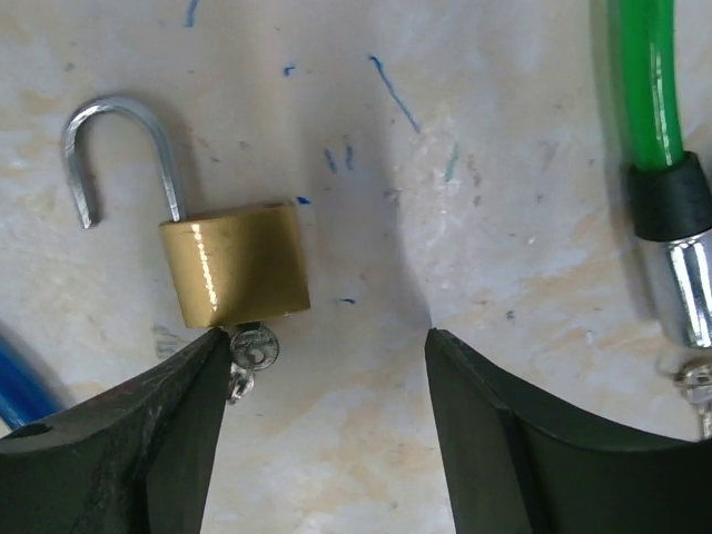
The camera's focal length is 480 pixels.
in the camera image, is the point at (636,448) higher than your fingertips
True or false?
false
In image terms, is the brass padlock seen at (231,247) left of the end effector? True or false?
true
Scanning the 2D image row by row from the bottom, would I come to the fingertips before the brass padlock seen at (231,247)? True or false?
true
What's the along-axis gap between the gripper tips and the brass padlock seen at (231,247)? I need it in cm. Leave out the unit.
0.9
